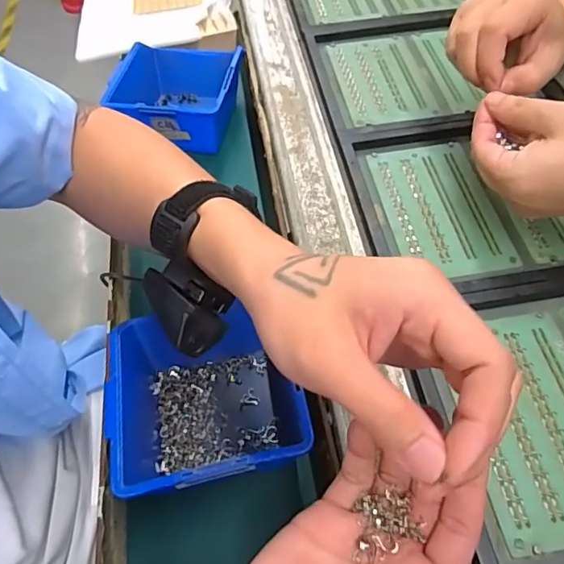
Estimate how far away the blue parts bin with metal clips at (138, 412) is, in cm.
36.0
